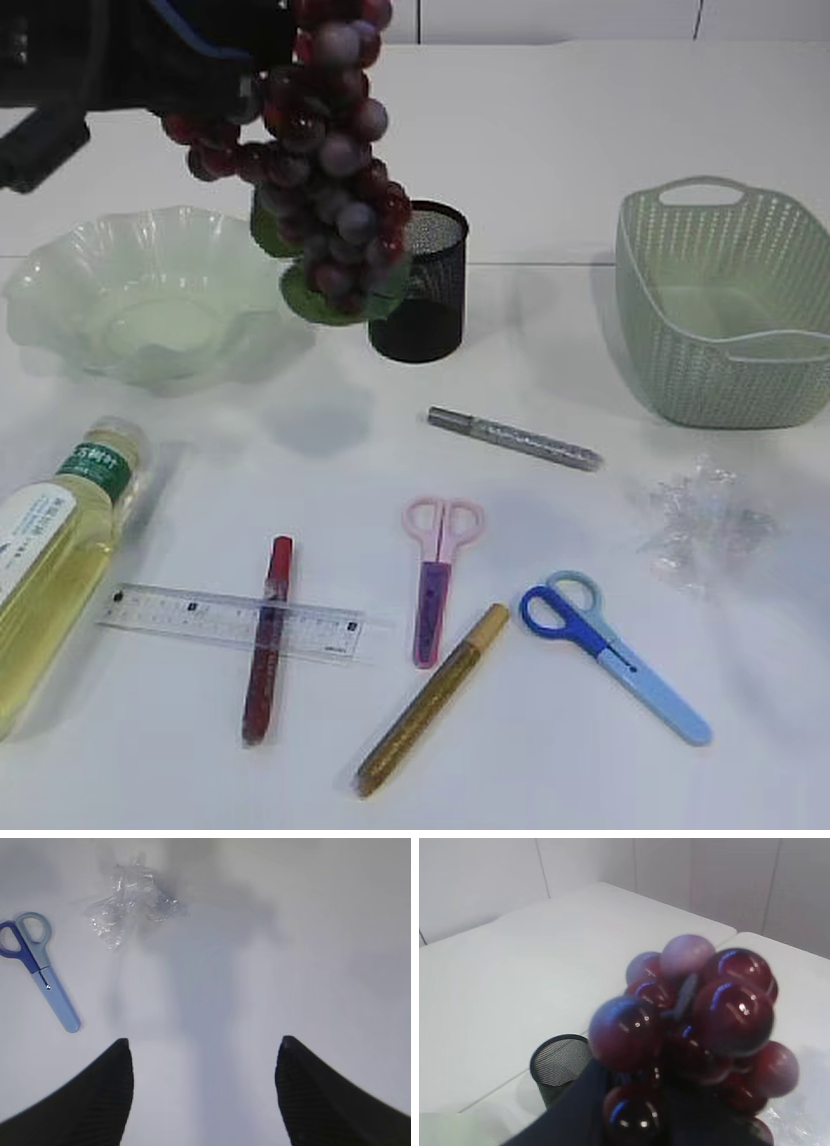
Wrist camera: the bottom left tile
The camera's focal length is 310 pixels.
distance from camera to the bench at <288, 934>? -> Close to 34.6 centimeters.
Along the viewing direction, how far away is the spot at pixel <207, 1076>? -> It's 33.7 centimeters away.
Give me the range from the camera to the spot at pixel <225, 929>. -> 33.7 centimeters from the camera.
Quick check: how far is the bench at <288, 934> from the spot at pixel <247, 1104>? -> Estimated: 19.1 centimeters.
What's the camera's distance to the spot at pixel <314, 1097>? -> Looks like 8.6 centimeters.
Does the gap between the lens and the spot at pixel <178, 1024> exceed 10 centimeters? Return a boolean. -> True
